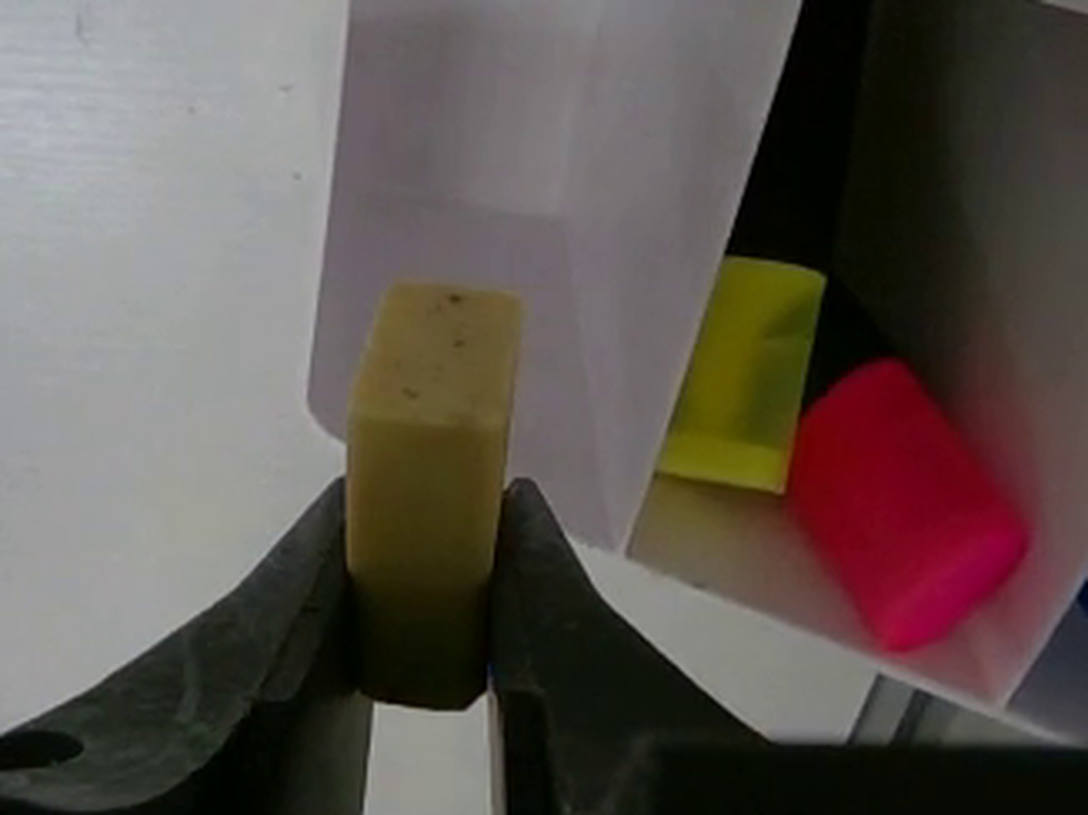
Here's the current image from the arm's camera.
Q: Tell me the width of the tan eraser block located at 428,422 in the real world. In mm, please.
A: ~14mm
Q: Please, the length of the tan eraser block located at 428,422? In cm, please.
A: ~4.0cm
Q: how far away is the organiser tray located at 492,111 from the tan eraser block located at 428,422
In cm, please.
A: ~13.6cm
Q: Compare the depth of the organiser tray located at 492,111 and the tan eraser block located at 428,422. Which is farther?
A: the organiser tray
